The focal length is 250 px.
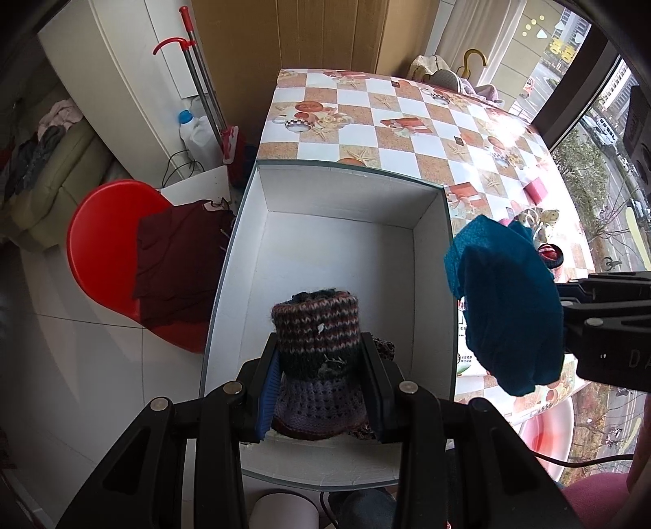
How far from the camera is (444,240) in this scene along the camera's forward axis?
0.226 metres

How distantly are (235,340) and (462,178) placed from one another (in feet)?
1.403

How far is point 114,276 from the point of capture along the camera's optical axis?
45.0cm

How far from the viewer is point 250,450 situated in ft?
0.615

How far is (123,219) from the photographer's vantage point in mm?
445

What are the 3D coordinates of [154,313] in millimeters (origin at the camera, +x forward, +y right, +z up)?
(518, -406, -87)

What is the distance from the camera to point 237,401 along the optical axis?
0.072 m

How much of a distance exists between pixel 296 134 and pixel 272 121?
0.060 metres

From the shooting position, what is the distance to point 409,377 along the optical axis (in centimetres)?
26.2

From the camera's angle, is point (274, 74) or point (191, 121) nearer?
point (274, 74)

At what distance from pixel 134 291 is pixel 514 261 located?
0.702 metres

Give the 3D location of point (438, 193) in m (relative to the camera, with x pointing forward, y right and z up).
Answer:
(0.240, 0.130, 0.092)

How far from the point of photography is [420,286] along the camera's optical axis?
0.278 meters

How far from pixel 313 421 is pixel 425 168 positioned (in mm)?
403

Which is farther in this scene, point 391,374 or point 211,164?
point 211,164

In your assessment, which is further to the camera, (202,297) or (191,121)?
(191,121)

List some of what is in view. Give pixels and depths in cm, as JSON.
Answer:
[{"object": "open white box", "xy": [337, 252], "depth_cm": 30.7}, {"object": "red stool", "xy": [105, 243], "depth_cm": 41.2}, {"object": "striped knitted hat", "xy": [316, 330], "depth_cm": 9.3}]

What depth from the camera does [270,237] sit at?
310 mm
